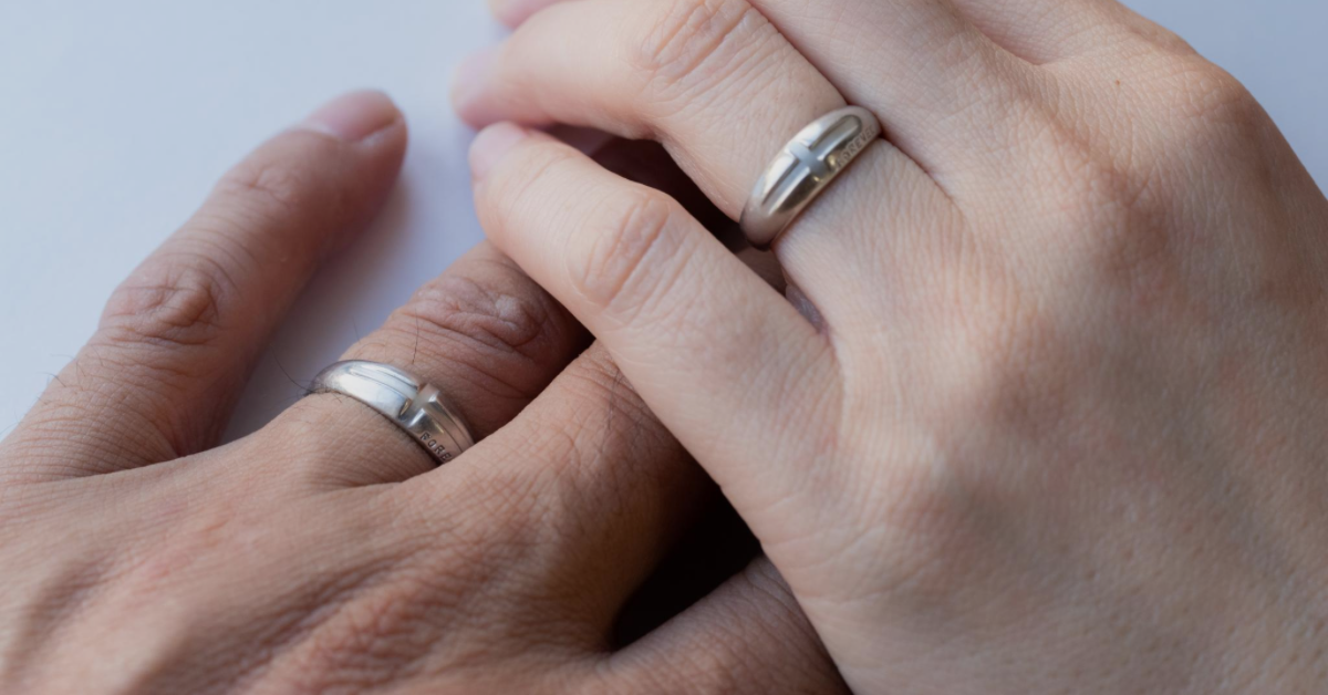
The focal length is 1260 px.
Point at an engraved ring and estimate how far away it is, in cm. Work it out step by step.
Pixel: (400, 404)
Endpoints: (331, 365), (473, 444)
Size in the image = √((473 - 331)² + (444 - 365)²) = 162 px
Actual size ≈ 2.0 cm
Depth = focal length × actual size / size in the image = 1260 × 2.0 / 162 = 15.6 cm
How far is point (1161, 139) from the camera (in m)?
0.143
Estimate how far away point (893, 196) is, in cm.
13.9
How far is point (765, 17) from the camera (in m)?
0.149
